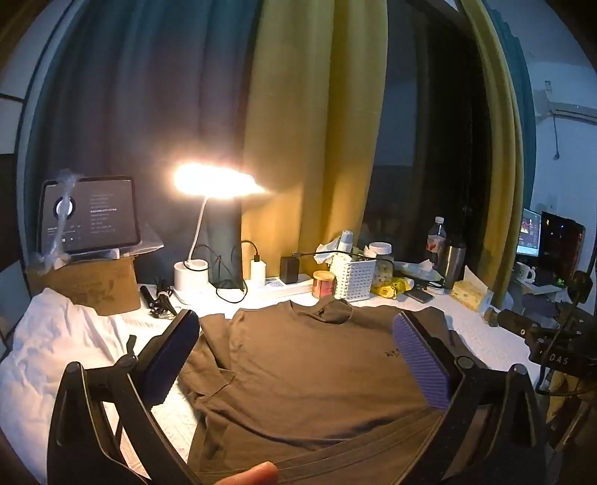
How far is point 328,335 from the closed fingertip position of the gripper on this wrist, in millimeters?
342

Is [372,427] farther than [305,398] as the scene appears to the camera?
No

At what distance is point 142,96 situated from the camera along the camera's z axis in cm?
33.9

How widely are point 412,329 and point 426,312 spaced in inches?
20.00

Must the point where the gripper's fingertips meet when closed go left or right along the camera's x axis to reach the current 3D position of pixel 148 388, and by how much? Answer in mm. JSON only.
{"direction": "left", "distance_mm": 48}

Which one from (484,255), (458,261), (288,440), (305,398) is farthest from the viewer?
(484,255)

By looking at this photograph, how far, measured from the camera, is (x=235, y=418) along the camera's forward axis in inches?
8.88

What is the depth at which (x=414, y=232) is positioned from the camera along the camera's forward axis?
1068mm

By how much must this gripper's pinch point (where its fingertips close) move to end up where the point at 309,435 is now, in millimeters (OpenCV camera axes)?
(16, 203, 84)

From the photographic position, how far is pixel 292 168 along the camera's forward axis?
1.677 ft

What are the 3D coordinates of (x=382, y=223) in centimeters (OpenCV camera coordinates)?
(39.0, -10.6, 99.8)

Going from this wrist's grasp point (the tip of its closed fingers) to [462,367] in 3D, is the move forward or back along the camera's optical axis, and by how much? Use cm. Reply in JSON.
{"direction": "back", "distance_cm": 7.6}

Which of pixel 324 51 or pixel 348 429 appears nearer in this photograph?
pixel 348 429

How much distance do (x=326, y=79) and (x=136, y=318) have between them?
739 mm

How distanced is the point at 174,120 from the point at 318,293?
1.778ft

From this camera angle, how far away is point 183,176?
13.03 inches

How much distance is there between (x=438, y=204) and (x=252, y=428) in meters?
1.225

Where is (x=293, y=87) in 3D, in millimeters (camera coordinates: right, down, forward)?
(-9, -359, 427)

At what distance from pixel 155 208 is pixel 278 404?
18.49 inches

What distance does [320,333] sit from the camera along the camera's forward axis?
439mm

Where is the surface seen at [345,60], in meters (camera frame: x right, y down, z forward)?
(0.126, -0.485, 0.442)

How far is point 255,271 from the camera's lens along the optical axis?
22.19 inches

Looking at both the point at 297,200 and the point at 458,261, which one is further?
the point at 458,261

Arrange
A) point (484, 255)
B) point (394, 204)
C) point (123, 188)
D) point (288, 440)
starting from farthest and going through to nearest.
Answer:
1. point (394, 204)
2. point (484, 255)
3. point (123, 188)
4. point (288, 440)

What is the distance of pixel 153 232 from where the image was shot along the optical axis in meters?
0.420

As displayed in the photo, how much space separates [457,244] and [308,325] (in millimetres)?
547

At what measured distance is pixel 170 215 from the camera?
1.551 feet
